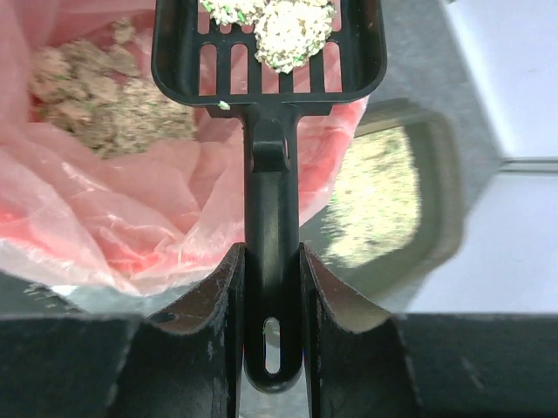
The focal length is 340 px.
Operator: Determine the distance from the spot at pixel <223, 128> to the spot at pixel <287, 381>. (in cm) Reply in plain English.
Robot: It comes to 24.8 cm.
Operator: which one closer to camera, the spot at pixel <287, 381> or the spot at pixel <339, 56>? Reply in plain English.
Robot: The spot at pixel <287, 381> is nearer the lens.
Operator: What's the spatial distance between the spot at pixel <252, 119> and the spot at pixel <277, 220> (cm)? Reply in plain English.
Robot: They're about 4.3 cm apart.
